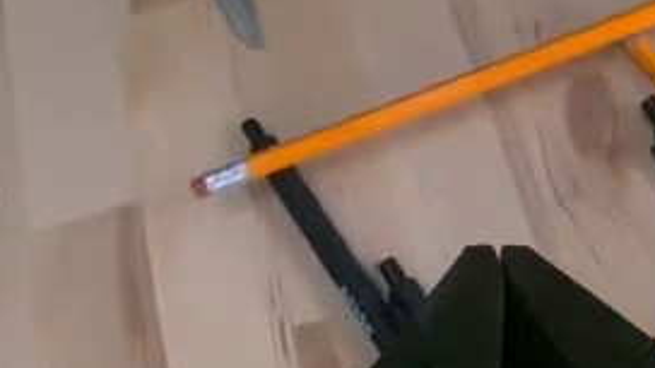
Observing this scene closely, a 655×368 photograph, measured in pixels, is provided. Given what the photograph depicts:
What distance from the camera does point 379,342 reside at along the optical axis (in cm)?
23.8

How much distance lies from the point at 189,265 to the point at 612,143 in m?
0.144

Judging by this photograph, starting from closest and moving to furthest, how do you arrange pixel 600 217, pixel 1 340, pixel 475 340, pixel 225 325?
1. pixel 475 340
2. pixel 600 217
3. pixel 225 325
4. pixel 1 340

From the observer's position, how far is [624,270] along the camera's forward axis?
8.95 inches

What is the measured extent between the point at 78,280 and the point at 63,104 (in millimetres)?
65

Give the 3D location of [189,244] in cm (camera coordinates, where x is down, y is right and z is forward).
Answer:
(2.0, -4.5, 27.2)

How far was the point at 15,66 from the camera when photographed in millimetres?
309

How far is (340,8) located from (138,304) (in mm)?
121

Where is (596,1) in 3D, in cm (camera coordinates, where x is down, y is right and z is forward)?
(-6.0, 8.9, 24.7)

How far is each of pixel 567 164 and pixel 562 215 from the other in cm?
1.6

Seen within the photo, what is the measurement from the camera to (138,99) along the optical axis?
29.0cm

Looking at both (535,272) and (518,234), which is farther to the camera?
(518,234)

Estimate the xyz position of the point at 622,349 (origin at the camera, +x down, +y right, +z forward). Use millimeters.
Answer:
(15, 27, 71)

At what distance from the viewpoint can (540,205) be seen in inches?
9.40

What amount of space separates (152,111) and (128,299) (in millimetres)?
66

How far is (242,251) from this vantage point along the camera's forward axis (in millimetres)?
266

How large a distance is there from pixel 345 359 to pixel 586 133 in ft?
0.340

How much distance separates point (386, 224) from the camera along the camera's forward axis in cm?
25.3

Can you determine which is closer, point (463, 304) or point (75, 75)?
point (463, 304)

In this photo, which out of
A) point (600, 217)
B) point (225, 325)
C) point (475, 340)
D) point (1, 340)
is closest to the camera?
point (475, 340)

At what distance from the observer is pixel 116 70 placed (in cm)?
29.6

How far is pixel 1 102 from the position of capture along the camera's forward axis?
30.7cm

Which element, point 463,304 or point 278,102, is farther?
point 278,102
